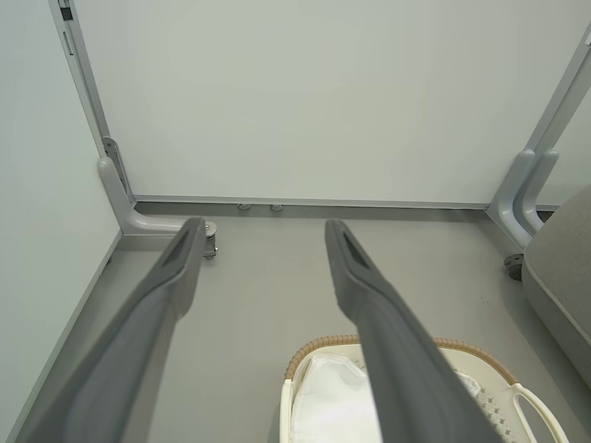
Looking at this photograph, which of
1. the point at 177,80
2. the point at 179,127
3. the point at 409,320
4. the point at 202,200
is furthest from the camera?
the point at 202,200

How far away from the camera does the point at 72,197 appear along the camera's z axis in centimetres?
44.0

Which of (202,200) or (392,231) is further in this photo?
(392,231)

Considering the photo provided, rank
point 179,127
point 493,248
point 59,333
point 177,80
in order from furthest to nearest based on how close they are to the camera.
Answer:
point 493,248 → point 179,127 → point 177,80 → point 59,333

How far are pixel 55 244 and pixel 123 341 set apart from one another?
0.47m

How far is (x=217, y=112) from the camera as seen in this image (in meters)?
0.60

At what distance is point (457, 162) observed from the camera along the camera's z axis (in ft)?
2.44

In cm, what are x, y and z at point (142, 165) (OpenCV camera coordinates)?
(-35.4, -13.1, 65.9)

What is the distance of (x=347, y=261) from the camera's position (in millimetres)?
88

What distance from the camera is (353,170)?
72.9 centimetres

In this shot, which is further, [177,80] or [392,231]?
[392,231]

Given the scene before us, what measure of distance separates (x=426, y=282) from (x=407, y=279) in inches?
1.57

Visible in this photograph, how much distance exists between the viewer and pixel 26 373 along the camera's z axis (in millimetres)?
351

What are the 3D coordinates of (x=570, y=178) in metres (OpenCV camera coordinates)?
(0.683, -0.109, 0.808)

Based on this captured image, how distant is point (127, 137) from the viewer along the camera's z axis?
0.61m

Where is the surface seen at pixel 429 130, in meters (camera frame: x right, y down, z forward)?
(0.288, -0.197, 0.682)

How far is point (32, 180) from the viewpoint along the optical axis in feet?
1.15

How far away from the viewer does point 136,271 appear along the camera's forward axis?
2.084 ft

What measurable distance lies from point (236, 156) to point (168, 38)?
265mm

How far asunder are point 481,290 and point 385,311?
748mm

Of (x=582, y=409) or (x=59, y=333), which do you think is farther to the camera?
(x=582, y=409)

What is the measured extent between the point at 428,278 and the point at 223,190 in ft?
1.69
